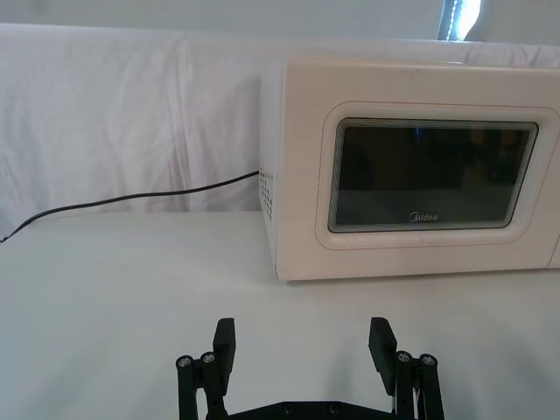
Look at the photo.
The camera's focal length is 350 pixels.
Query: Which lies at the greater depth: the surface at 430,54 or the door seen at 435,178?
A. the door seen at 435,178
B. the surface at 430,54
Result: B. the surface at 430,54
Query: Tell me the distance from the camera to the surface at 45,269.
A. 45 centimetres
B. 66 centimetres
Result: A. 45 centimetres
Query: 70 centimetres — is the surface at 255,292 closer than that to the camera?
A. No
B. Yes
Result: B. Yes
Query: Report the depth value at the surface at 67,199.
A. 271 centimetres
B. 66 centimetres
C. 551 centimetres
D. 134 centimetres
Result: B. 66 centimetres
Query: How far would I have to move to get from the door seen at 435,178 to the surface at 280,145 in a straight line?
A. 5 centimetres
B. 9 centimetres
C. 18 centimetres
Result: C. 18 centimetres
